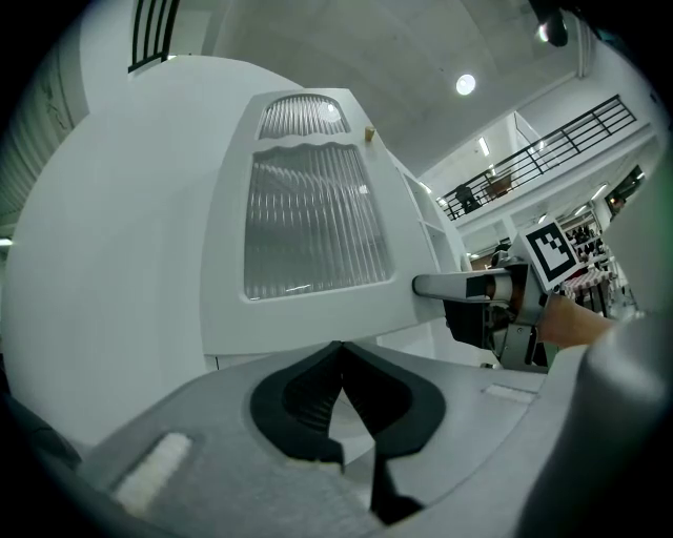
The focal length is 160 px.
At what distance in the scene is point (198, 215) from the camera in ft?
1.21

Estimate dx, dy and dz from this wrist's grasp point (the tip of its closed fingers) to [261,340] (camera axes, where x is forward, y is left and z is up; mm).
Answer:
(38, 89, -25)

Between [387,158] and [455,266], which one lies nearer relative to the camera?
[387,158]

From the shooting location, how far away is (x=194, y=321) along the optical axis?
0.29 m

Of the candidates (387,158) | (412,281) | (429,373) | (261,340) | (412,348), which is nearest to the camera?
(429,373)

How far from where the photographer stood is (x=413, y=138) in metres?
3.47

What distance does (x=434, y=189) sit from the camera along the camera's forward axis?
4.55 m

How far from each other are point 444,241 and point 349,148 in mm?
768

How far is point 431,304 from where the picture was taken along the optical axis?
18.4 centimetres

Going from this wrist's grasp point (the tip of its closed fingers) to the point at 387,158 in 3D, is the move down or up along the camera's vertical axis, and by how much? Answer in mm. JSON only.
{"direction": "up", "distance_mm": 236}

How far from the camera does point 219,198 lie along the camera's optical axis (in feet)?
0.60

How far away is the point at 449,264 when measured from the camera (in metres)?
0.74

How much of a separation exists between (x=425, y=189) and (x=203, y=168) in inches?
43.50

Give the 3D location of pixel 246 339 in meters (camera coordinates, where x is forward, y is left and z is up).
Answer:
(0.146, 0.098, -0.079)

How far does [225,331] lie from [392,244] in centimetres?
22.1

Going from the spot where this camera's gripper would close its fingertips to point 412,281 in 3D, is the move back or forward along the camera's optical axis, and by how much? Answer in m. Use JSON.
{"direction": "forward", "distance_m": 0.081}

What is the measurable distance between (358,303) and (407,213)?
0.457 ft

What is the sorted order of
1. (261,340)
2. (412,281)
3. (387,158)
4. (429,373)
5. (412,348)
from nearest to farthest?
(429,373)
(261,340)
(412,281)
(387,158)
(412,348)

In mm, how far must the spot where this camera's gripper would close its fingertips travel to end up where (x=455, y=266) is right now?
864

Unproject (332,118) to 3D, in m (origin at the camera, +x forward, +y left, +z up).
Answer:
(0.285, 0.013, 0.340)

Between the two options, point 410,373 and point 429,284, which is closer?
point 410,373

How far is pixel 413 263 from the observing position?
185 millimetres

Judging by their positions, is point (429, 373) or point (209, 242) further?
point (209, 242)

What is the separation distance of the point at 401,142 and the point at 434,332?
5.04 m

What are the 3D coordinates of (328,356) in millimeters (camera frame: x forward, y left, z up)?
(86, 6, -54)

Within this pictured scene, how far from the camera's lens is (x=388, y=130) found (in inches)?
135.93

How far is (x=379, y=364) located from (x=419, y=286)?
0.417 ft
